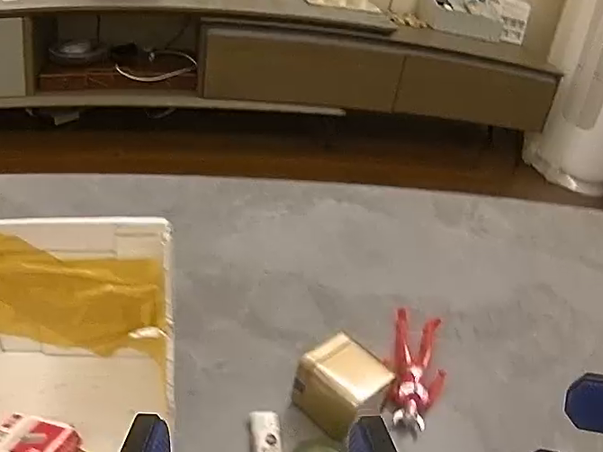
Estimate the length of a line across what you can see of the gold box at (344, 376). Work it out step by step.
Actual size ≈ 6.0 cm
Edges: (308, 417), (368, 351)
Apparent size = √((368 - 308)² + (417 - 351)²) = 89 px
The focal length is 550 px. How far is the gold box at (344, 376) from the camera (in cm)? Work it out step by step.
Distance = focal length · actual size / apparent size = 550 · 6.0 / 89 = 37.1 cm
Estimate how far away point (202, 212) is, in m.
0.557
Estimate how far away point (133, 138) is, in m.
1.624
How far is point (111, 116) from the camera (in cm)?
171.4
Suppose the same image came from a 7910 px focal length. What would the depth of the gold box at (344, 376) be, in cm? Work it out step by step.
Distance = focal length · actual size / apparent size = 7910 · 6.0 / 89 = 533.3 cm
